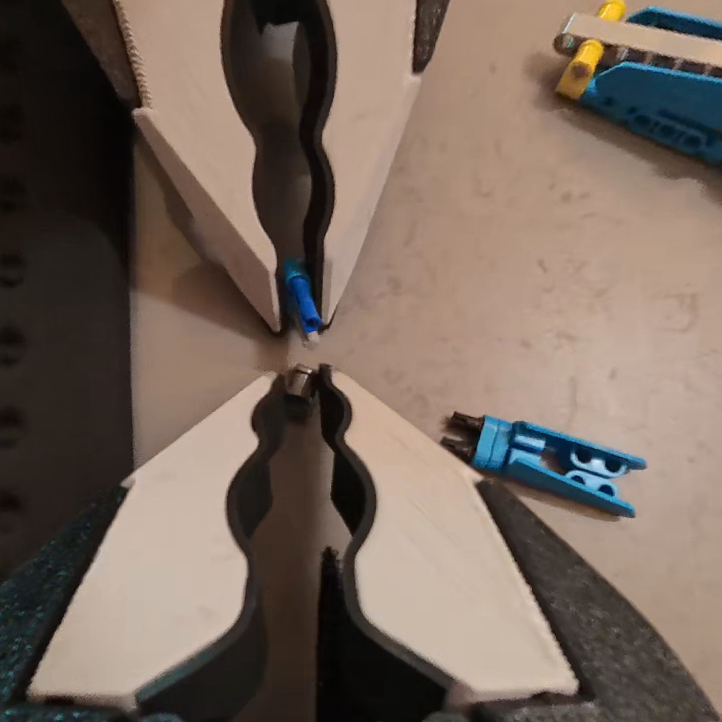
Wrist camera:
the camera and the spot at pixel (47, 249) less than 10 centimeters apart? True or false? false
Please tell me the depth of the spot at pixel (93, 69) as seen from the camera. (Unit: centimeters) 16.8 centimeters, roughly.
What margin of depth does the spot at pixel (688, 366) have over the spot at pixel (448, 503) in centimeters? 8.5 centimeters.
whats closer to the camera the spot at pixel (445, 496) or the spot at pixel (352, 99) The spot at pixel (445, 496) is the nearer one.
